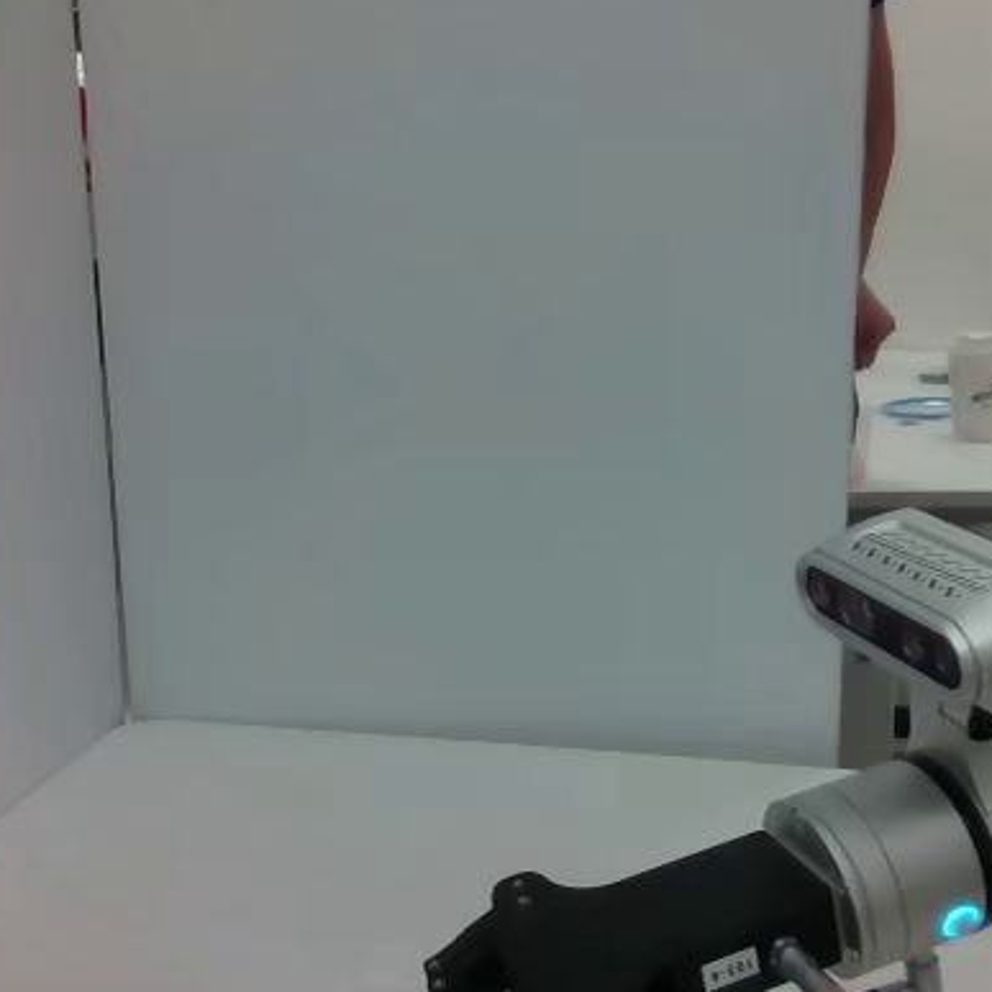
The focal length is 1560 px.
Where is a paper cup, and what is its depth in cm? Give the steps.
Position in the image: (980, 383)
Edges: (985, 334), (985, 442)
Span in pixels = 442 - 334 = 108 px
Actual span ≈ 12.7 cm
Depth = focal length × actual span / span in pixels = 1560 × 12.7 / 108 = 183.4 cm
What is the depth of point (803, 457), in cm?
77.5
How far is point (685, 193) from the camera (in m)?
0.76
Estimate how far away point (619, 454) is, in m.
0.80
